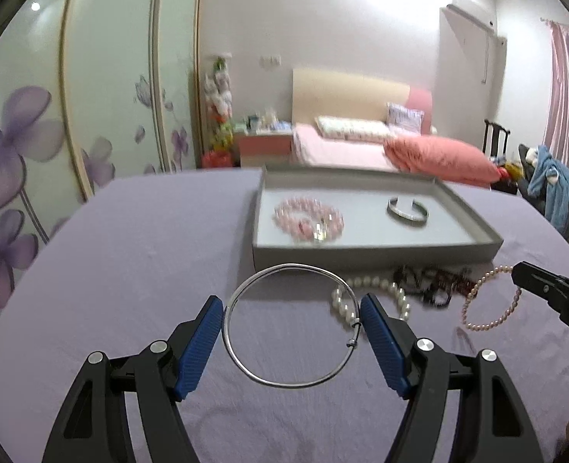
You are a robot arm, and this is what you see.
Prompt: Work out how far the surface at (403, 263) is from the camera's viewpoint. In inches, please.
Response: Somewhere near 8.8 in.

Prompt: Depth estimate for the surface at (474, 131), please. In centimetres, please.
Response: Looks like 203.6 cm.

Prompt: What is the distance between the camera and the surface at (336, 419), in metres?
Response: It's about 0.117 m away.

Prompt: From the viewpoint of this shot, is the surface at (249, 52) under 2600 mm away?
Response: Yes

